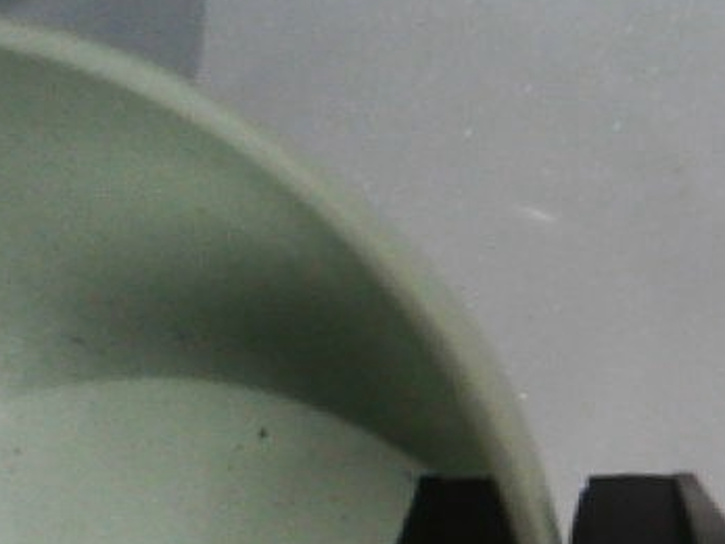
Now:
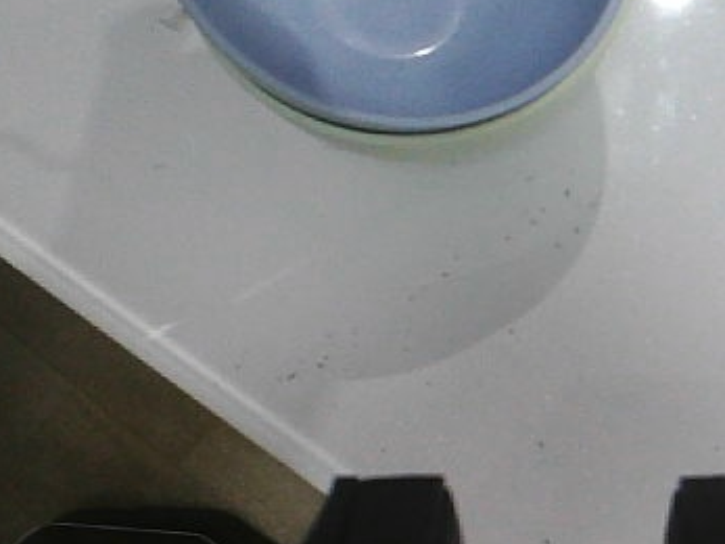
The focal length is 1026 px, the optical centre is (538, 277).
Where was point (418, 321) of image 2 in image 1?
out of view
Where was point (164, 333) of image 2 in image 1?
out of view
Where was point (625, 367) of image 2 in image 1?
out of view
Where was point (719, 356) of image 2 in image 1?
out of view
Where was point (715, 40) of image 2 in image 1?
out of view
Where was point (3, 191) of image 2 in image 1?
out of view
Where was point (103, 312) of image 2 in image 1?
out of view
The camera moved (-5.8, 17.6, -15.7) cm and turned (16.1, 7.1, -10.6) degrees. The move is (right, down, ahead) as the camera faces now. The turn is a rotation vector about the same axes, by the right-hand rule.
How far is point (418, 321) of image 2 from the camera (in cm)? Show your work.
In image 1: out of view, so can't triangulate
Estimated depth ≈ 32.8 cm
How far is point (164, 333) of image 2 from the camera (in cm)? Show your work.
In image 1: out of view, so can't triangulate
Estimated depth ≈ 32.7 cm
